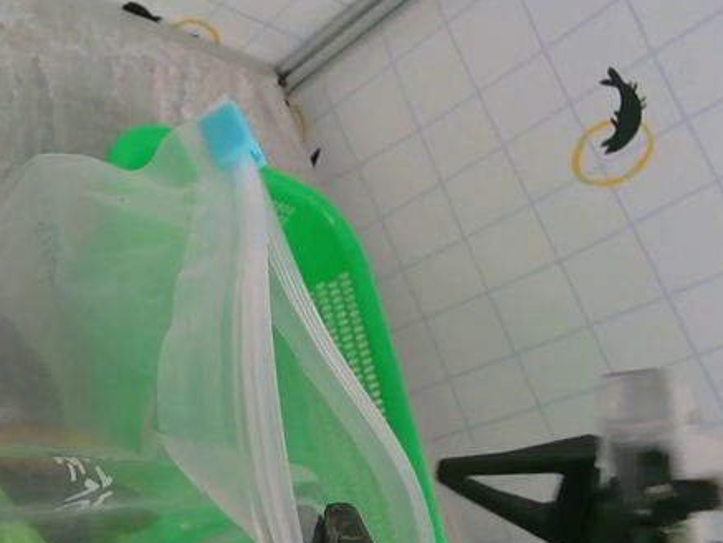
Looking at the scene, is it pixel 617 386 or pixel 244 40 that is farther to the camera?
pixel 244 40

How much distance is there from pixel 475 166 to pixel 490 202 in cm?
4.6

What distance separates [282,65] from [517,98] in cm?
30.9

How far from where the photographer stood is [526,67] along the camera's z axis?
74.0cm

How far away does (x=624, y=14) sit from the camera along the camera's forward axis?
691 mm

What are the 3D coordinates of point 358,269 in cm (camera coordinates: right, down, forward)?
(-0.3, -0.2, 56.3)

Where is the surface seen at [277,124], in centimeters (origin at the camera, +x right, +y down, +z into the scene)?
(-9.9, -17.0, 76.4)

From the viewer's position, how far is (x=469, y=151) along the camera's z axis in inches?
30.46

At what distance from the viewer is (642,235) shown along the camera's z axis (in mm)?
685

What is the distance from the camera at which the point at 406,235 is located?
0.814 meters

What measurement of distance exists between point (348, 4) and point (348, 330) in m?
0.450

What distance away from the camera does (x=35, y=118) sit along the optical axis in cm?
47.3

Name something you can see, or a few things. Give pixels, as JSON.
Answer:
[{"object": "zipper strip", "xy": [258, 346]}]

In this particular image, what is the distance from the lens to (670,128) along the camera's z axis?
2.206 ft

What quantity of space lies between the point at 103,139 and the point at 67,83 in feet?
0.172

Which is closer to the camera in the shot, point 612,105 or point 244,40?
point 612,105

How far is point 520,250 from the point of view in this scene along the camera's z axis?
0.746 m
